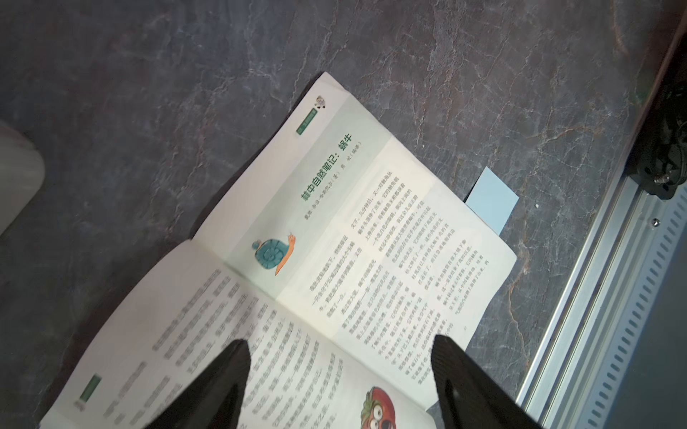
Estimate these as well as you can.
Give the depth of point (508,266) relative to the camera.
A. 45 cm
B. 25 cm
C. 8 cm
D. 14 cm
B
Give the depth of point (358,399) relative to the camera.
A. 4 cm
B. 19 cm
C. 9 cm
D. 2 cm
B
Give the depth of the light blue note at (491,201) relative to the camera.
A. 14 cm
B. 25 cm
B
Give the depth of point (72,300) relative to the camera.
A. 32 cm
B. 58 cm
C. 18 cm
C
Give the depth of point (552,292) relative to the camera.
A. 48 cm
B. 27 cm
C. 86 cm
B
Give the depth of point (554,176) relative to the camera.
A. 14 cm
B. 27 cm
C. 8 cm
B
